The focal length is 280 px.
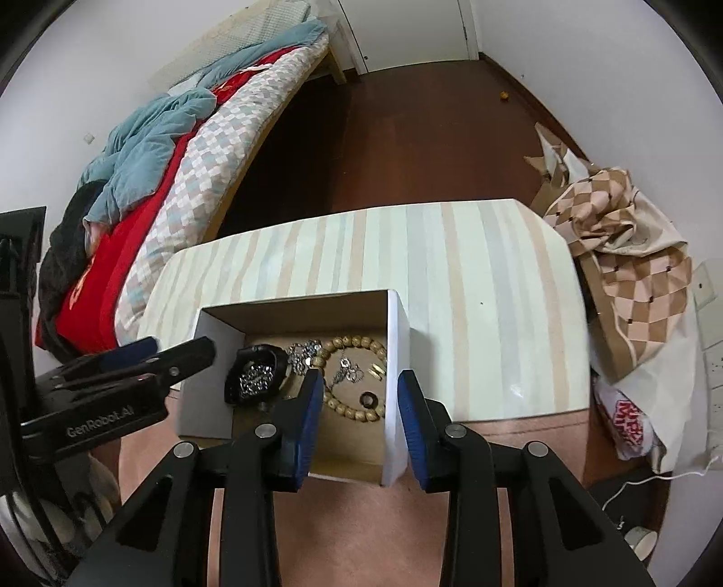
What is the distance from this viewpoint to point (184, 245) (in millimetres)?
449

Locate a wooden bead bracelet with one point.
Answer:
[357,348]

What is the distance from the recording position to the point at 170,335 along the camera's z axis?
32.2 centimetres

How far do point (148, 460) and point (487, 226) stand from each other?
499 mm

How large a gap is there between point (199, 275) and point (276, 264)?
13.9 cm

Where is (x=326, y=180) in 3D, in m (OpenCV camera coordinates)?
(-0.132, -0.508, 1.034)

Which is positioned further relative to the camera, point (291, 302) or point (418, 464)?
point (291, 302)

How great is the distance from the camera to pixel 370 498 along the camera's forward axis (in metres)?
0.18

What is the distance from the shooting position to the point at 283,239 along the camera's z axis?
1.050ft

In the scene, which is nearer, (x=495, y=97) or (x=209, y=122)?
(x=209, y=122)

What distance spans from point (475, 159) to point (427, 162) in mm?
187

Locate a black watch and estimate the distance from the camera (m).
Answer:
(255,377), 0.237 m

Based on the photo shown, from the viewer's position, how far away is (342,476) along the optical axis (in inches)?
5.54

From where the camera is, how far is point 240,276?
318 millimetres

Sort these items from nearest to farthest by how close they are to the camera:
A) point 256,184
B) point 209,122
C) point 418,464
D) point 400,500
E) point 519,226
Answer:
point 418,464 < point 400,500 < point 519,226 < point 209,122 < point 256,184

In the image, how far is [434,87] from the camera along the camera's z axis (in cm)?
119.2

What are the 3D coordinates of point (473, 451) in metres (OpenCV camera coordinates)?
(0.030, 0.038, 0.062)

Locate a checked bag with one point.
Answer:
[633, 271]

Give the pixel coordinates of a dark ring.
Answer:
[367, 400]

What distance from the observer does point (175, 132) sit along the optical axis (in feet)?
1.71

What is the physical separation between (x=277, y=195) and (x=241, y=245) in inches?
33.96

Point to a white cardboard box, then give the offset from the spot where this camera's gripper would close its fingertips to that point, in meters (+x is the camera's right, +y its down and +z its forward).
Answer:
[396, 361], offset (0.019, -0.006, 0.023)
